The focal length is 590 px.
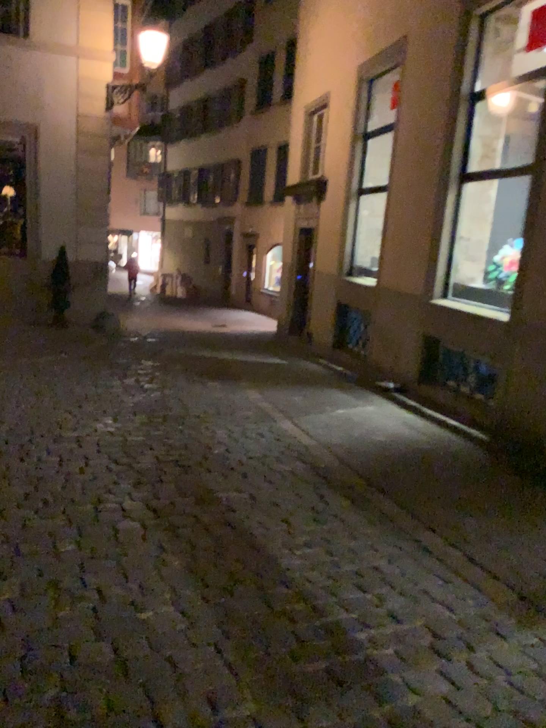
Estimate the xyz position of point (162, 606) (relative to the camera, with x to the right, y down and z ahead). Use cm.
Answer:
(-44, 100, 237)

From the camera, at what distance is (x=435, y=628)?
2.42 metres

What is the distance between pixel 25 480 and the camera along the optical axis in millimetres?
3506

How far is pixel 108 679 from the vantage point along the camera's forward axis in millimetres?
1926

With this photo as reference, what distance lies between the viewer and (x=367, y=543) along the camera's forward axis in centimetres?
319

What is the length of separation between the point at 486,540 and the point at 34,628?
2.37 meters

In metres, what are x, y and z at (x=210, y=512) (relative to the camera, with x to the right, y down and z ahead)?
(-0.35, 0.89, 3.38)

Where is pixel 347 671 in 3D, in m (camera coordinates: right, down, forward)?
(0.26, 1.11, 2.10)

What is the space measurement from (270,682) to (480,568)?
1.46 metres

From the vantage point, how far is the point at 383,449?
4867 millimetres

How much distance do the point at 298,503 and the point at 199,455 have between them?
102cm

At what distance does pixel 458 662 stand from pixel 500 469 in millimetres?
2492

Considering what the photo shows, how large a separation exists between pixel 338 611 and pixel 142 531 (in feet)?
3.59

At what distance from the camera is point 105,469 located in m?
3.86

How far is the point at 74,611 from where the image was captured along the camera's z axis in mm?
2262

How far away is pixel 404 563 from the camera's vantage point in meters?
2.99

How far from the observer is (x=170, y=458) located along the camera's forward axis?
13.9ft
